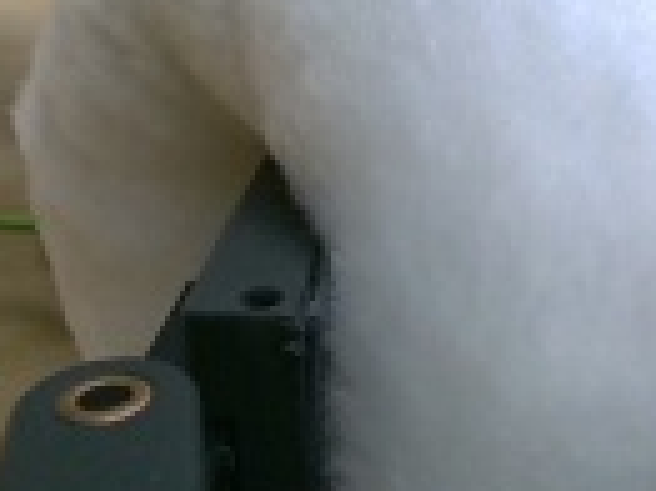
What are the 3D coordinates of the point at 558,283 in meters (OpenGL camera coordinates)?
(0.017, -0.003, -0.078)

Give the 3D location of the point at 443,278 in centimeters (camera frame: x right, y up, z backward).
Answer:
(0.9, -0.2, -8.1)

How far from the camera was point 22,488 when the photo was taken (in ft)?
0.225

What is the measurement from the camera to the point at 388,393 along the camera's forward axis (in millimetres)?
82

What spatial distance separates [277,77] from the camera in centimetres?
8.8

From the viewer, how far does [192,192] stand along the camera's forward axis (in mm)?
109

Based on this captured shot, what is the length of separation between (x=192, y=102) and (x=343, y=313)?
0.029 m

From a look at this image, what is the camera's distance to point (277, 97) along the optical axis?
0.291ft

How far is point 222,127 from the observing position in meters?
0.102

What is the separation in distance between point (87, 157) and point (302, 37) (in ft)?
0.114

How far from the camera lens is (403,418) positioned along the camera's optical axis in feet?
0.267

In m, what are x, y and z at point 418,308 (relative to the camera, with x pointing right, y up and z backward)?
(0.007, -0.005, -0.081)

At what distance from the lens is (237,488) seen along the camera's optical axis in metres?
0.081

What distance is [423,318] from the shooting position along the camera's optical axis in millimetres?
81

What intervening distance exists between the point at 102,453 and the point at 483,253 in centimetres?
2.9

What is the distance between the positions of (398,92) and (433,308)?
0.65 inches
